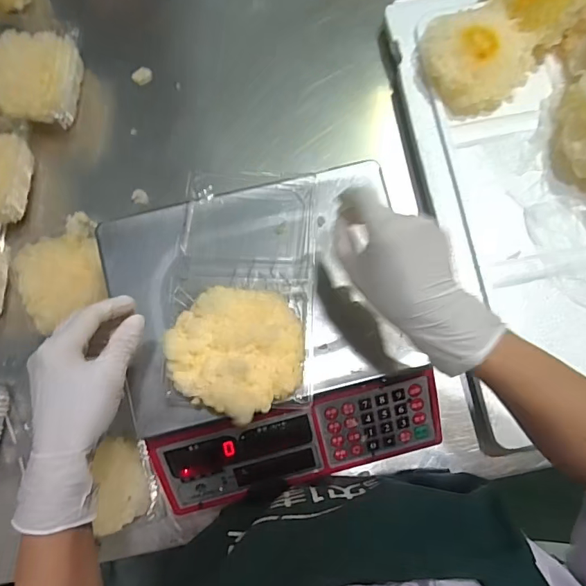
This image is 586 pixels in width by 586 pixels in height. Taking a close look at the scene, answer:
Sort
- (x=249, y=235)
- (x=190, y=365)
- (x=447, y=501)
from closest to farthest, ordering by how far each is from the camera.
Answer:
(x=447, y=501) < (x=190, y=365) < (x=249, y=235)

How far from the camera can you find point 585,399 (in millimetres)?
306

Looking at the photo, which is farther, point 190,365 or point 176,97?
point 176,97

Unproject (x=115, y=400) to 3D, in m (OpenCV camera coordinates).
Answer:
(-0.132, 0.081, 0.323)

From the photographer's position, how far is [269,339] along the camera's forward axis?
375mm

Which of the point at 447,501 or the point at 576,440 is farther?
the point at 576,440

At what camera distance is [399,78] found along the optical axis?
23.44 inches

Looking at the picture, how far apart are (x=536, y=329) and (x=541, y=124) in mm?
250

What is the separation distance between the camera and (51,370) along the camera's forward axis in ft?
1.00

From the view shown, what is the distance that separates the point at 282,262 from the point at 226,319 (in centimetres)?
10.0

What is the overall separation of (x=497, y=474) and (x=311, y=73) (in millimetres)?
560

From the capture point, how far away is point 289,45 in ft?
2.11

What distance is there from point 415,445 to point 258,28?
22.49 inches

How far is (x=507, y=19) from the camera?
57.2 centimetres

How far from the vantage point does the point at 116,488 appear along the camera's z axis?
441 mm

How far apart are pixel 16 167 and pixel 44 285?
0.15 metres

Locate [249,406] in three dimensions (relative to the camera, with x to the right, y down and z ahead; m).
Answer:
(-0.035, 0.092, 0.350)

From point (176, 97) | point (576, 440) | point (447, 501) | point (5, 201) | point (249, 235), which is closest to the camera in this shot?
point (447, 501)

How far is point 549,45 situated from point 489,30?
82mm

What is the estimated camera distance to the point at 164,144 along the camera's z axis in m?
0.59

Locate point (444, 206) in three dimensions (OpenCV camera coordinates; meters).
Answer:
(0.179, -0.098, 0.543)

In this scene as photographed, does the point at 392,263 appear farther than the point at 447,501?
Yes

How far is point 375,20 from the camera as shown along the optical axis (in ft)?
2.14
